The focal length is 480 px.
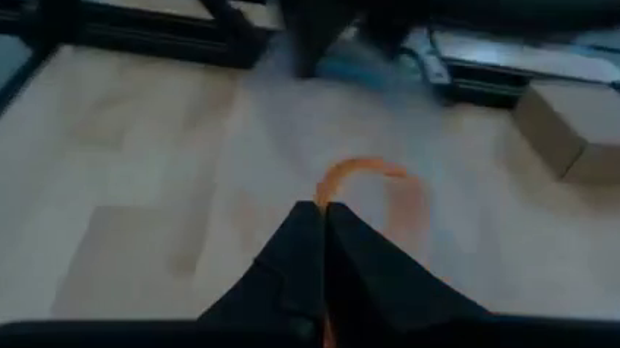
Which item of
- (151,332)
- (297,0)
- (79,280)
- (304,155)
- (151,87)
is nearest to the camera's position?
(151,332)

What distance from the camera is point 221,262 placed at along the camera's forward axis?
1.113ft

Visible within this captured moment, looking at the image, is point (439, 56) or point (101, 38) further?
point (439, 56)

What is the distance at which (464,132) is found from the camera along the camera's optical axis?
524mm

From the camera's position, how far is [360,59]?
0.600 meters

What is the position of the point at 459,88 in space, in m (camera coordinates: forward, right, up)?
(0.559, 0.173, 0.100)

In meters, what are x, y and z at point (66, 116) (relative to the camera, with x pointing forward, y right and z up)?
(0.420, -0.227, 0.054)

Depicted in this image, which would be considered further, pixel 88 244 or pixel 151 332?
pixel 88 244

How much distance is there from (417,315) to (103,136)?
15.95 inches

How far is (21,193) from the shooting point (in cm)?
34.5

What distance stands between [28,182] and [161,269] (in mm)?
136

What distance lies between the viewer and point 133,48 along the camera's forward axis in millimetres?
518

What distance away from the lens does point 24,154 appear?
375 mm

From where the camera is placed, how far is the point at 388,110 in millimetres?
528

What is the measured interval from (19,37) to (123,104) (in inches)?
6.85

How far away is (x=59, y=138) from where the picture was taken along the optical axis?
397mm

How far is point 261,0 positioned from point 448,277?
2.198ft

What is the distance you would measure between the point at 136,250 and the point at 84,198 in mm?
67

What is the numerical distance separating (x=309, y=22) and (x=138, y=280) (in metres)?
0.215

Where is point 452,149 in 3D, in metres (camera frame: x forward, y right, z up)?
(0.497, 0.145, 0.026)

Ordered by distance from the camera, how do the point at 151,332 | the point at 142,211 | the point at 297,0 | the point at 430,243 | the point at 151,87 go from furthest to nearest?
the point at 151,87 → the point at 430,243 → the point at 142,211 → the point at 297,0 → the point at 151,332

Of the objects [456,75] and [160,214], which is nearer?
[160,214]

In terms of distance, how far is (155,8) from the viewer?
1.906 feet
